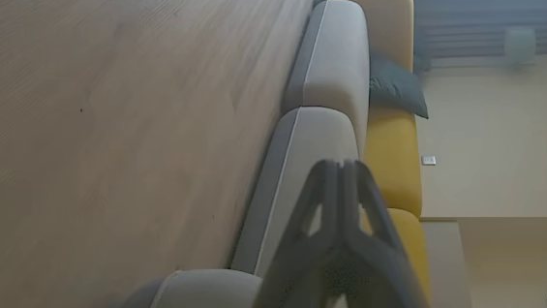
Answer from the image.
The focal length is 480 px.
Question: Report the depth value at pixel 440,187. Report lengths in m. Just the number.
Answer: 2.72

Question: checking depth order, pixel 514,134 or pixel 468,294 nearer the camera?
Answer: pixel 468,294

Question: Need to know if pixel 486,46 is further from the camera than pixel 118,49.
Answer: Yes.

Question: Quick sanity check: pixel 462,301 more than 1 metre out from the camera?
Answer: Yes.

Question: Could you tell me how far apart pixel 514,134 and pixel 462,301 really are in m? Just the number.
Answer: 1.39

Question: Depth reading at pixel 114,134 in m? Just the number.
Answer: 0.92

